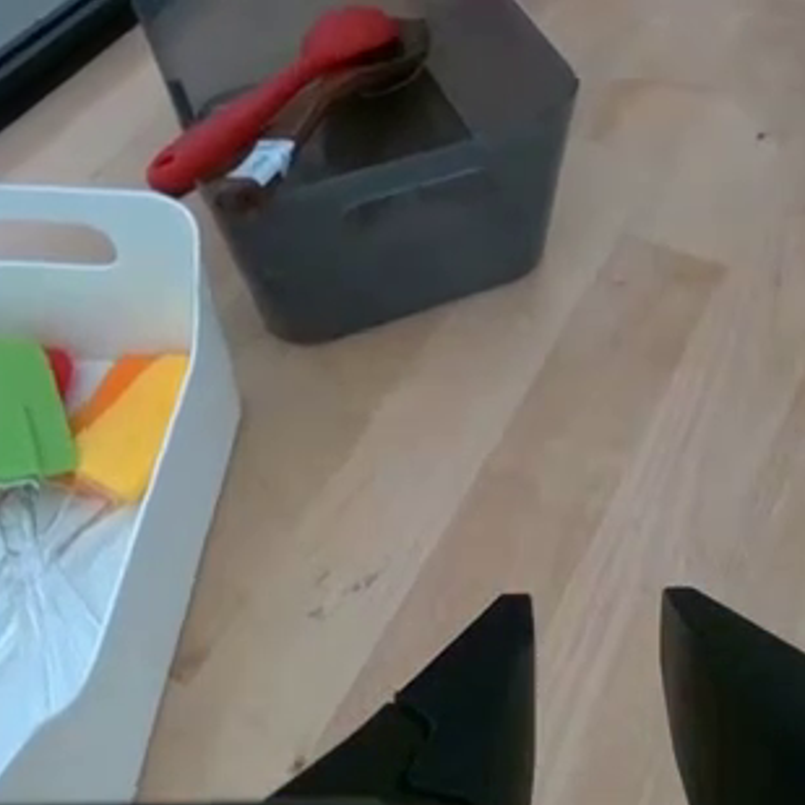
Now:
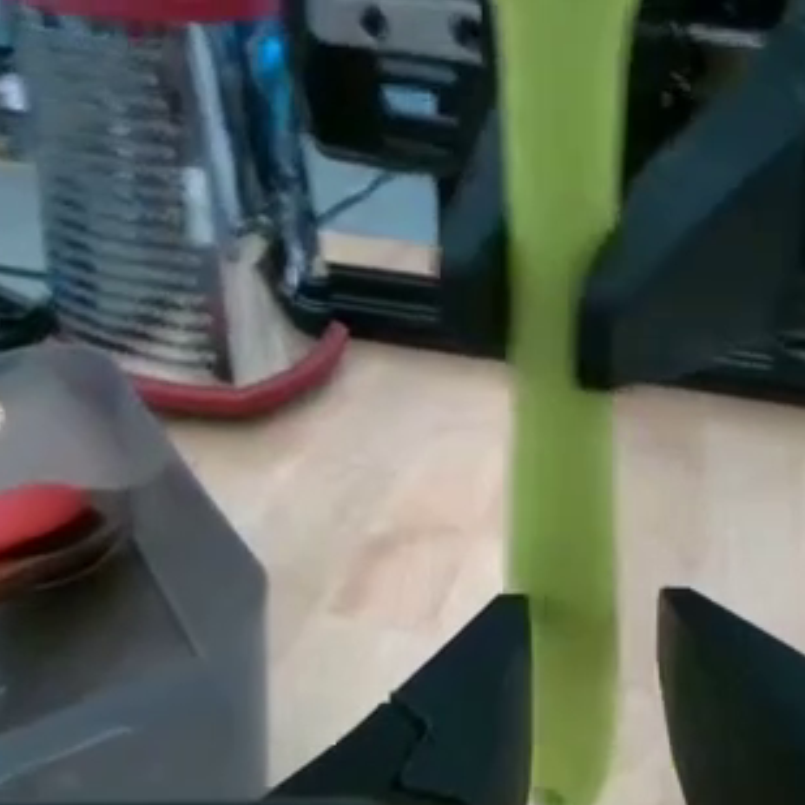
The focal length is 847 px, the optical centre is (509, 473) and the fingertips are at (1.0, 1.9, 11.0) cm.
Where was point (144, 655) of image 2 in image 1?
[443, 140]
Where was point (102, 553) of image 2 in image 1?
[406, 73]
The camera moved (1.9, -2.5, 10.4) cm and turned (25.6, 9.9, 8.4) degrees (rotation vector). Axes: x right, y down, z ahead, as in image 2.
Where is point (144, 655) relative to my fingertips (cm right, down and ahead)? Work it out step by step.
In image 1: (443, 140)
Lens distortion: small
With the camera's turn undone = (443, 140) rotated by (-25.6, -9.9, -8.4) degrees = (280, 553)
Parallax in x = 280 - 144 = 136 px
Pixels from centre = 280 - 509 = -229 px
Depth = (focal length * move right - pixels from centre * move ahead) / parallax = (847 * 1.9 - (-229) * 10.4) / 136 = (1609.3 - (-2381.6)) / 136 = 3990.9 / 136 = 29.3 cm
Right of the camera = (x - centre x) * depth / focal length = (144 - 509) * 29.3 / 847 = -12.6 cm
Down from the camera = (y - centre y) * depth / focal length = (655 - 473) * 29.3 / 847 = 6.3 cm
Offset = (right, down, depth) - fingertips = (-12.6, 6.3, 29.3) - (1.0, 1.9, 11.0) = (-13.6, 4.4, 18.3) cm
Between the fingers? no
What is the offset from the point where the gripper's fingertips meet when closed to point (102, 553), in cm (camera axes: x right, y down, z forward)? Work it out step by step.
In image 1: (406, 73)
Lens distortion: small
With the camera's turn undone = (406, 73) rotated by (-25.6, -9.9, -8.4) degrees = (240, 499)
Parallax in x = 240 - 102 = 138 px
Pixels from centre = 240 - 509 = -269 px
Depth = (focal length * move right - pixels from centre * move ahead) / parallax = (847 * 1.9 - (-269) * 10.4) / 138 = (1609.3 - (-2797.6)) / 138 = 4406.9 / 138 = 31.9 cm
Right of the camera = (x - centre x) * depth / focal length = (102 - 509) * 31.9 / 847 = -15.3 cm
Down from the camera = (y - centre y) * depth / focal length = (553 - 473) * 31.9 / 847 = 3.0 cm
Offset = (right, down, depth) - fingertips = (-15.3, 3.0, 31.9) - (1.0, 1.9, 11.0) = (-16.3, 1.1, 20.9) cm
Between the fingers? no
